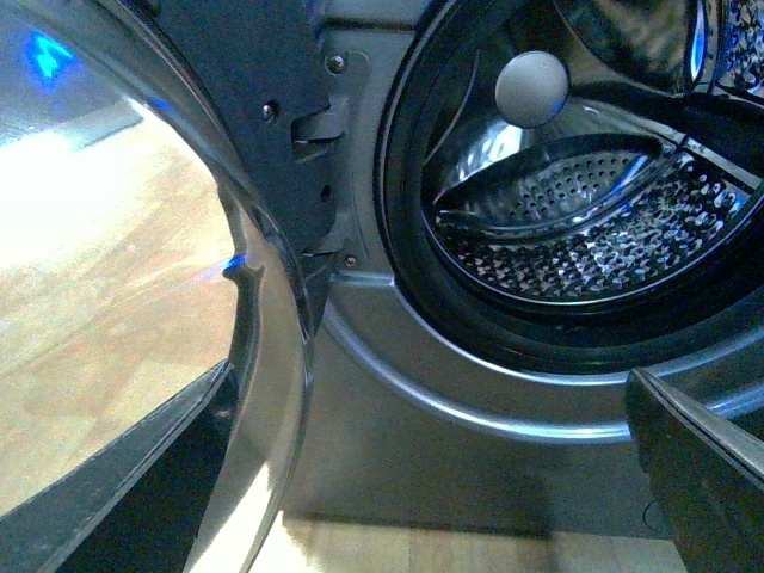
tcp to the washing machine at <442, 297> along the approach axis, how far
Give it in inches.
The washing machine at <442, 297>: 11.3 inches.
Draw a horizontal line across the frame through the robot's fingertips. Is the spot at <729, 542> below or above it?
In the frame, the spot at <729, 542> is below the robot's fingertips.
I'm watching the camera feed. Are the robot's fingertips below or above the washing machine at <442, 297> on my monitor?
In the image, the robot's fingertips are below the washing machine at <442, 297>.
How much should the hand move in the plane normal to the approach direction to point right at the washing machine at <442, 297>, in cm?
You'd move 4.4 centimeters to the right and 14.9 centimeters down.
